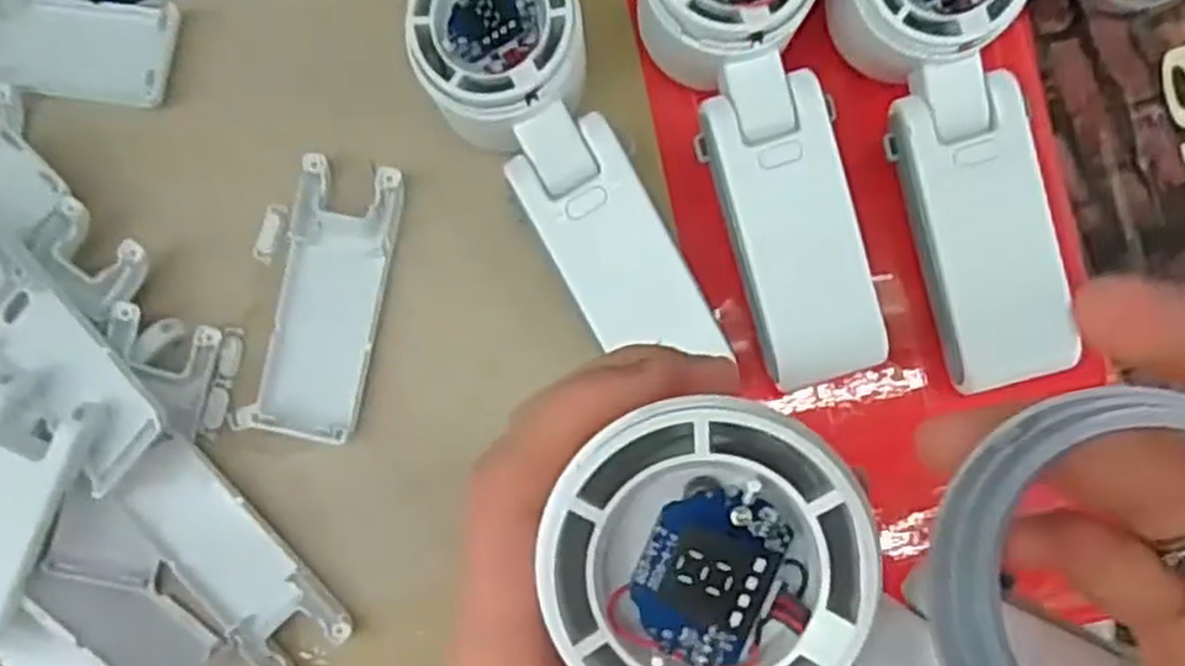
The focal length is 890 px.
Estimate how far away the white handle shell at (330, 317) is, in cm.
34.2
